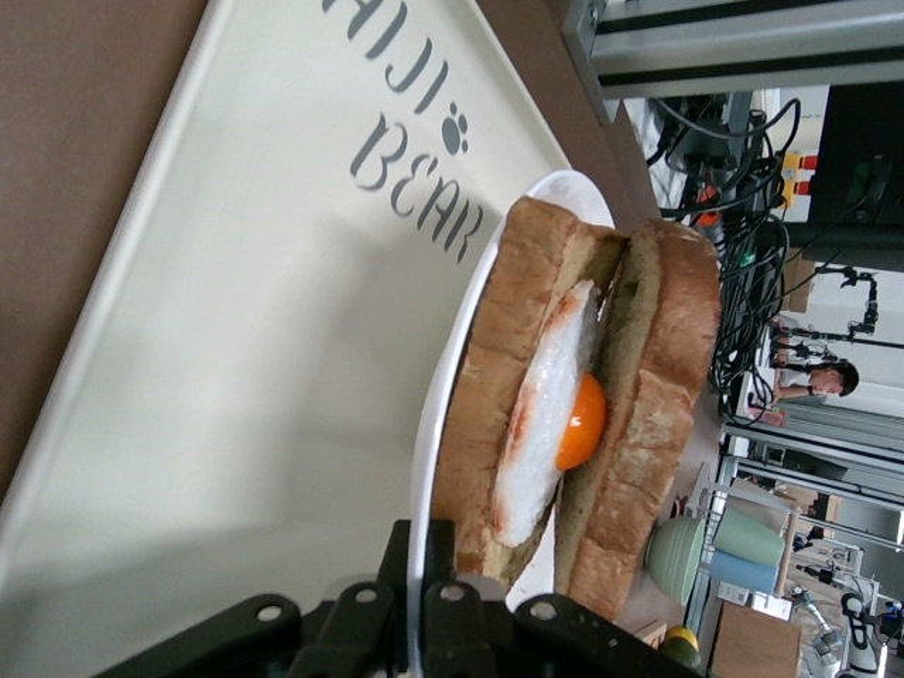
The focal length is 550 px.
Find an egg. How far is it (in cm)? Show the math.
Position in the image: (557, 423)
Endpoints: (522, 543), (595, 287)
Apparent size = √((595 - 522)² + (543 - 287)²) = 266 px
True size ≈ 8.8 cm
Distance from the camera = focal length · true size / apparent size = 550 · 8.8 / 266 = 18.2 cm
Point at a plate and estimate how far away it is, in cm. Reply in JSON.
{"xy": [567, 189], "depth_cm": 19.4}
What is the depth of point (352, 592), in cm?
11.8
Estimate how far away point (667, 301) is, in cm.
15.4
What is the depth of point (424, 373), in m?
0.23
